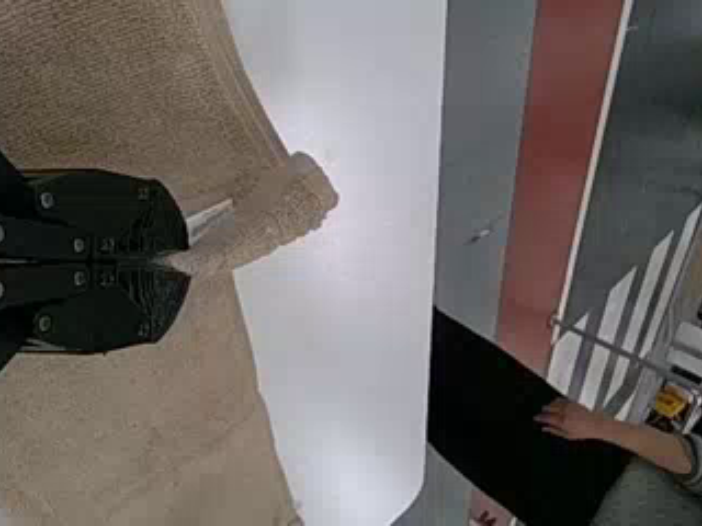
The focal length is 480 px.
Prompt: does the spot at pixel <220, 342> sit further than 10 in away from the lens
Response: yes

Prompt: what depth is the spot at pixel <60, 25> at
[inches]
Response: About 8.6 in.

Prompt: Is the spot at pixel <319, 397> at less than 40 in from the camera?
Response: yes

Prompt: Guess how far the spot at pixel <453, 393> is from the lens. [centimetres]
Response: I'd say 140.5 cm.

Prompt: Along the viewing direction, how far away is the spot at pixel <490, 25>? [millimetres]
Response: Approximately 1696 mm.

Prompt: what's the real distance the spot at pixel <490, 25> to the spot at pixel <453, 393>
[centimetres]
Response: Somewhere around 129.1 cm.

